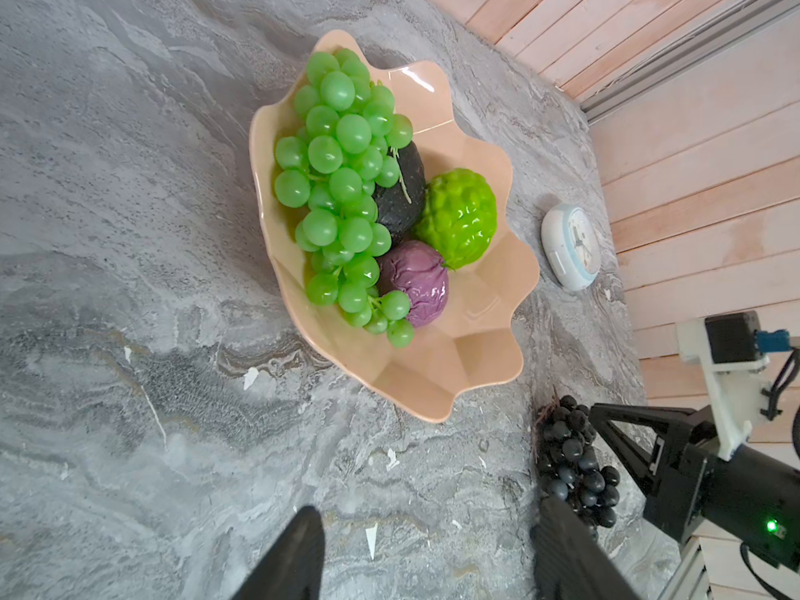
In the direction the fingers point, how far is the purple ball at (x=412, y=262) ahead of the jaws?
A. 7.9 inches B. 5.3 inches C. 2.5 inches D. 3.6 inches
A

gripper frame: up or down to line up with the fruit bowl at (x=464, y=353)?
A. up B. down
B

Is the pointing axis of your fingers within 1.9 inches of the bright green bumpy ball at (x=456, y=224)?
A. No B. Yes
B

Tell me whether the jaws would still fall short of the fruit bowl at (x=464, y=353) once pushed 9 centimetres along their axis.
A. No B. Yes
B

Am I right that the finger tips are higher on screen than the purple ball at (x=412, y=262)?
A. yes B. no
B

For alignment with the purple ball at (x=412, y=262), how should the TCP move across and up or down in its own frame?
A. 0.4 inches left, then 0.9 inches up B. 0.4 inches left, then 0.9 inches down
B

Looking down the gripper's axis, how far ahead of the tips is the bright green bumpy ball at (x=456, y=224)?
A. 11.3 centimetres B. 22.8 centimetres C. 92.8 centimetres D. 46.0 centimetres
B

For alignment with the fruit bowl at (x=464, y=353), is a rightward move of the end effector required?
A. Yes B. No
A

